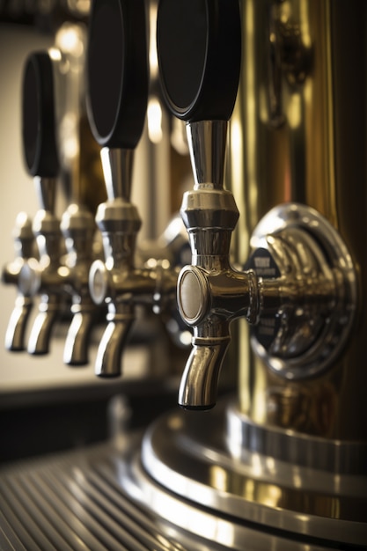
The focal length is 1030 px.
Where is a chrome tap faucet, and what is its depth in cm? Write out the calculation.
Location: (78, 281)
Edge pixels: (78, 205), (78, 363)
Span in the image = 363 − 205 = 158 px
Actual span ≈ 11.2 cm
Depth = focal length × actual span ÷ span in the image = 1030 × 11.2 ÷ 158 = 73.0 cm
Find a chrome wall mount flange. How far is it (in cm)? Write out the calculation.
Location: (313, 290)
Edge pixels: (299, 204), (308, 377)
Span in the image = √((308 − 299)² + (377 − 204)²) = 173 px
Actual span ≈ 10.8 cm
Depth = focal length × actual span ÷ span in the image = 1030 × 10.8 ÷ 173 = 64.3 cm
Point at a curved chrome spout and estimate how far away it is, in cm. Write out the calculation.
Location: (202, 373)
Edge pixels: (191, 408), (214, 338)
Span in the image = √((214 − 191)² + (408 − 338)²) = 74 px
Actual span ≈ 4.1 cm
Depth = focal length × actual span ÷ span in the image = 1030 × 4.1 ÷ 74 = 57.1 cm
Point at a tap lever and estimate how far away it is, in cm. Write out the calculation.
Location: (45, 191)
Edge pixels: (40, 54), (45, 352)
Span in the image = √((45 − 40)² + (352 − 54)²) = 298 px
Actual span ≈ 21.8 cm
Depth = focal length × actual span ÷ span in the image = 1030 × 21.8 ÷ 298 = 75.3 cm
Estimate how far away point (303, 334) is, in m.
0.643
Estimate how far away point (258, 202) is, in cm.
71.0
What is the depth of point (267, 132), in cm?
69.8
